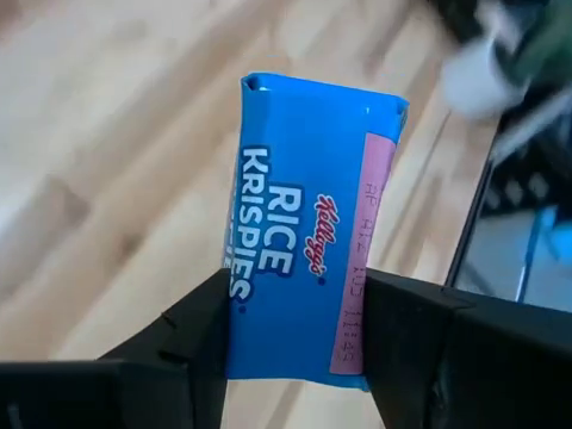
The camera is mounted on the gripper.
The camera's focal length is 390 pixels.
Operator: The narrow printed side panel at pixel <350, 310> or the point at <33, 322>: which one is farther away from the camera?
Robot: the point at <33, 322>
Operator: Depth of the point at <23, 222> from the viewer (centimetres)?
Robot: Around 24.2cm.
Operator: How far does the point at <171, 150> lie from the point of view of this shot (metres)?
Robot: Looks like 0.314m.
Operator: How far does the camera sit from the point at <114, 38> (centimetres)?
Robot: It's about 30.0cm away.
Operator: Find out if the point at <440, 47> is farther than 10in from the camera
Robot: Yes.
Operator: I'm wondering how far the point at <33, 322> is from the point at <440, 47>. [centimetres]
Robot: Best guess: 62.0cm.
